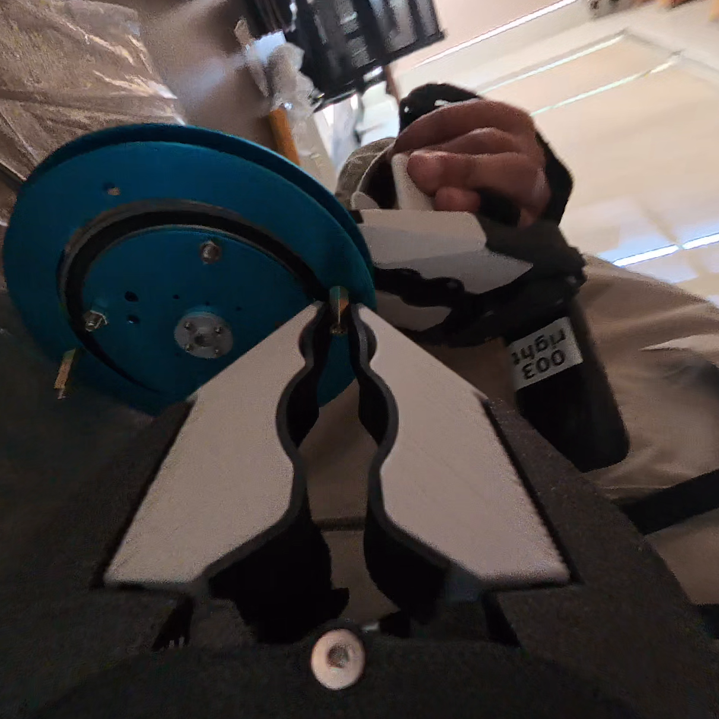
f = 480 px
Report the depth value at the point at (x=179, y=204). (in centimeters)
12.8 centimeters or so.
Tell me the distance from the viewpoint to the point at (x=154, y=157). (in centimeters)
11.8 centimeters or so.
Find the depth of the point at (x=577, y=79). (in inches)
Estimated at 168.6 inches.
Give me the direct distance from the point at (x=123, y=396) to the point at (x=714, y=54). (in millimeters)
Just about 4828 millimeters.
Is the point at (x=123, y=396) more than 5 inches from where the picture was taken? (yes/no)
yes
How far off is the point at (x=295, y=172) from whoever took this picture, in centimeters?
The point at (x=295, y=172) sits about 13.0 centimeters away.
